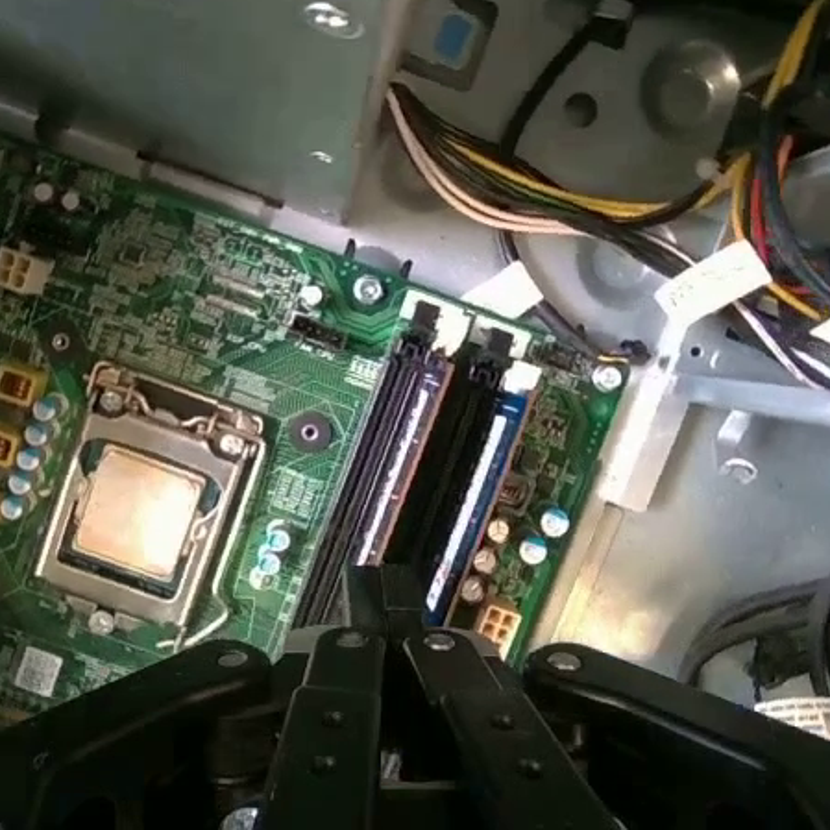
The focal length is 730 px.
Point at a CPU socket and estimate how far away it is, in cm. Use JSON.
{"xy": [167, 461], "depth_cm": 20.5}
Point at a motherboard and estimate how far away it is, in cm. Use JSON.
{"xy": [82, 424], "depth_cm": 20.5}
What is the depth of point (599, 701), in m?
0.10
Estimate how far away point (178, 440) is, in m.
0.20
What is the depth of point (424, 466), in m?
0.20
